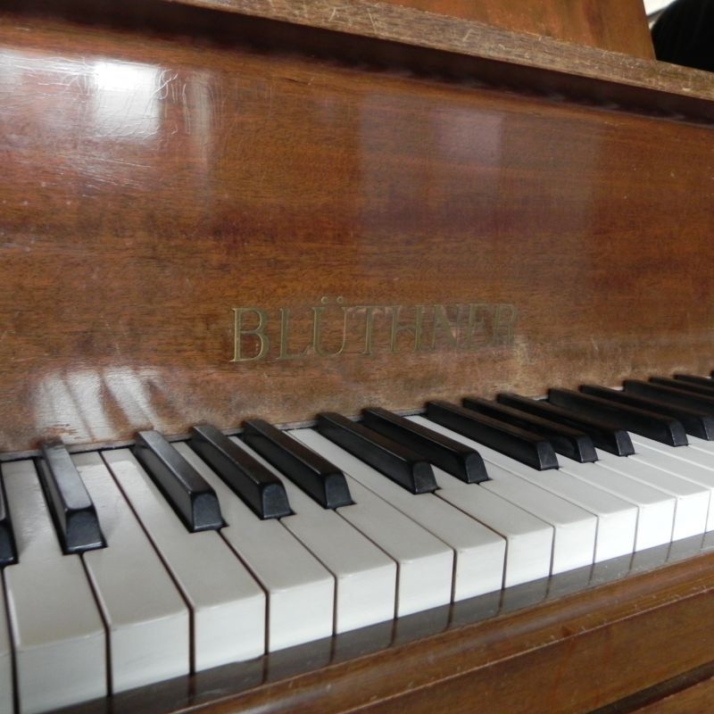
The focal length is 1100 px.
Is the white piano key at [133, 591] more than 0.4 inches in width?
yep

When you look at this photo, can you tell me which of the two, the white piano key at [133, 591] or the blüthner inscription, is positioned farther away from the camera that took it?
That's the blüthner inscription.

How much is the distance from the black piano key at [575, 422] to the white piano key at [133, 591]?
Estimated: 10.1 inches.

